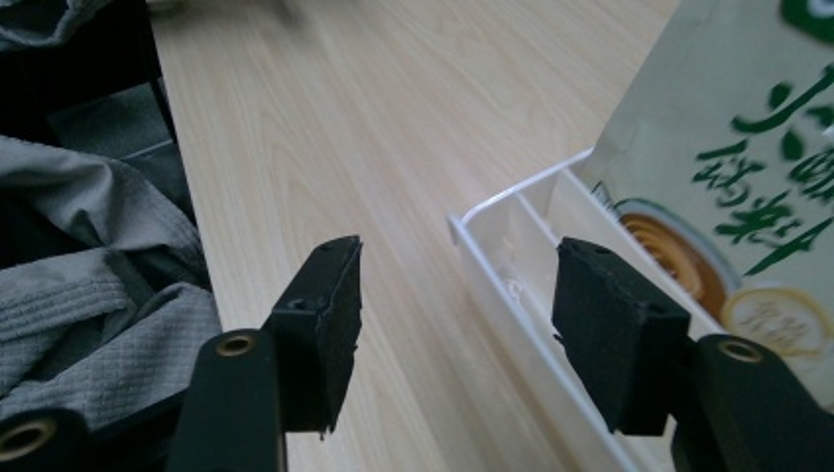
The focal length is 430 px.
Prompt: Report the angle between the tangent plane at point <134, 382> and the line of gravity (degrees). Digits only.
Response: 35

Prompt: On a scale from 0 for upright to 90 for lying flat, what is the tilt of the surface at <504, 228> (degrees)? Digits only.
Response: 4

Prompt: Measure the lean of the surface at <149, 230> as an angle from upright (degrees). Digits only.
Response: 70

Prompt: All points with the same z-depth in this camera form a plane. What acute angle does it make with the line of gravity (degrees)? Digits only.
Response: 57

